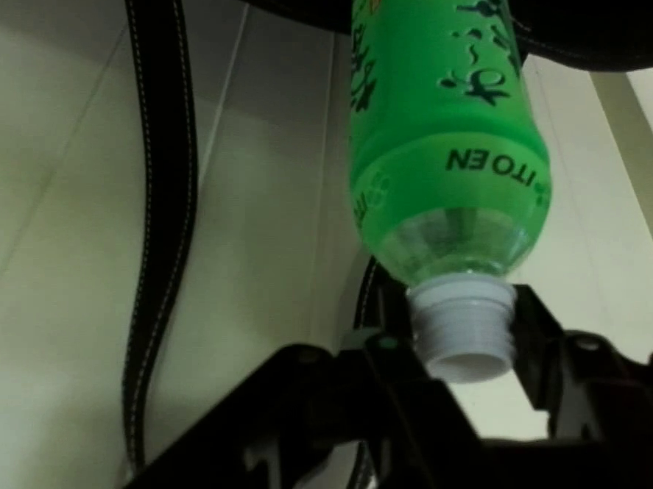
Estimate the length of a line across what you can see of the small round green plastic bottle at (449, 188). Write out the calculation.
Physical size ≈ 6.1 cm
Edge pixels: (351, 188), (551, 188)
Size in the image = 551 - 351 = 200 px
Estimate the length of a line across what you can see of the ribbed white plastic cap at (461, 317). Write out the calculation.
Physical size ≈ 3.1 cm
Edge pixels: (461, 273), (461, 382)
Size in the image = 382 - 273 = 109 px
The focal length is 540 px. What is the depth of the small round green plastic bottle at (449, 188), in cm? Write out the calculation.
Distance = focal length * physical size / size in the image = 540 * 6.1 / 200 = 16.5 cm
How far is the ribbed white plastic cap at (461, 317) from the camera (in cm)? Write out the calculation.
Distance = focal length * physical size / size in the image = 540 * 3.1 / 109 = 15.4 cm
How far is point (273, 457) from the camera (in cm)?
9.9
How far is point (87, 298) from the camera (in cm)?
28.9
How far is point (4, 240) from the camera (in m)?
0.289
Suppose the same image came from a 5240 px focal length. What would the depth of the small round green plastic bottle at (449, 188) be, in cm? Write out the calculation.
Distance = focal length * physical size / size in the image = 5240 * 6.1 / 200 = 159.8 cm
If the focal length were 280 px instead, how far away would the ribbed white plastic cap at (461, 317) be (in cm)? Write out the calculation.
Distance = focal length * physical size / size in the image = 280 * 3.1 / 109 = 8.0 cm
